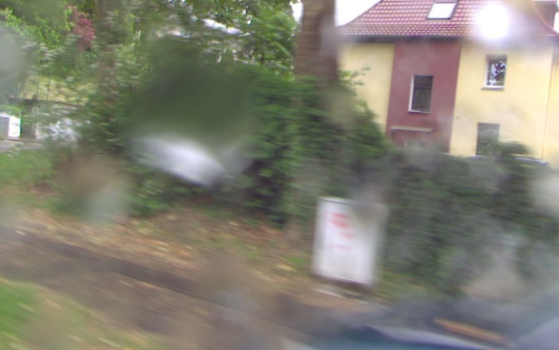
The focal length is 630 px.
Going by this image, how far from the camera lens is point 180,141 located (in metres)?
10.0

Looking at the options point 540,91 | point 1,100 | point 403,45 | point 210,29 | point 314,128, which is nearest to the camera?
point 314,128

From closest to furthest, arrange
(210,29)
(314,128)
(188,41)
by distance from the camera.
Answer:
(314,128) < (188,41) < (210,29)

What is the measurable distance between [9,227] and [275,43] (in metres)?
9.89

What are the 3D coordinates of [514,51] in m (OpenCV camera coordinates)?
(10.30, -5.21, 27.37)

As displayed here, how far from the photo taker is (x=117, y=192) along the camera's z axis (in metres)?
10.8

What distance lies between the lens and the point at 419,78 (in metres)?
29.6

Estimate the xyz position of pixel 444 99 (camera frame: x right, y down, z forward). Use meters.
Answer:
(7.54, -3.30, 28.51)

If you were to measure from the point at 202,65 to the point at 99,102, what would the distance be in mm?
2660

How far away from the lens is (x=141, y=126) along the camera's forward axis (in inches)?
418

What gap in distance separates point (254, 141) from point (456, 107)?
2137 cm

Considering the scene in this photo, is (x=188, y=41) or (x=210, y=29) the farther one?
(x=210, y=29)

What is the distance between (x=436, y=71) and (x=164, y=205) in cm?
2157

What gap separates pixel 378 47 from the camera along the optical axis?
30594mm

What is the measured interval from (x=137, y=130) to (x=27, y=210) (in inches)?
85.0

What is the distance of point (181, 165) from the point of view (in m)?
9.82

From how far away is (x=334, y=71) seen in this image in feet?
27.2

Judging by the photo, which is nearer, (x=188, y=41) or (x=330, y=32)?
(x=330, y=32)

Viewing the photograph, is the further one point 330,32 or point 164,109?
point 164,109

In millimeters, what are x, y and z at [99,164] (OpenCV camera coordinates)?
(-3145, -191, 11113)

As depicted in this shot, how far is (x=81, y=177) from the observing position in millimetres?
11803

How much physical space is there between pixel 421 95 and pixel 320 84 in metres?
24.9

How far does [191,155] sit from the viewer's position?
10283 mm
